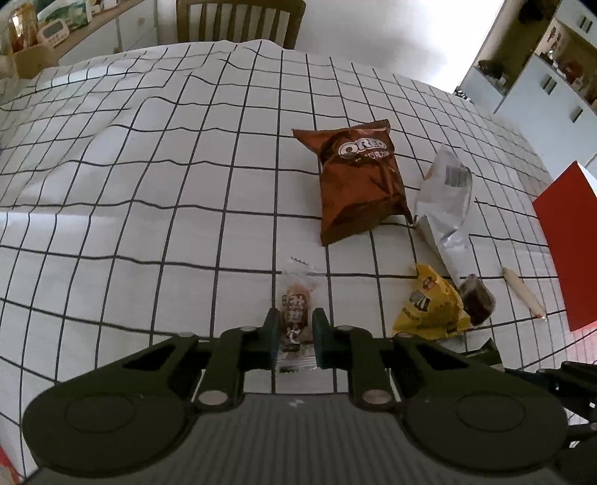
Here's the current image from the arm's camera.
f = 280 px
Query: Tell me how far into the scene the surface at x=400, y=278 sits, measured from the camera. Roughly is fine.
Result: 0.21 m.
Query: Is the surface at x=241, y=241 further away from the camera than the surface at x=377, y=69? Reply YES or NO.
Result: NO.
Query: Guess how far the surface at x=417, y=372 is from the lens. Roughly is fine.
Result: 0.07 m.
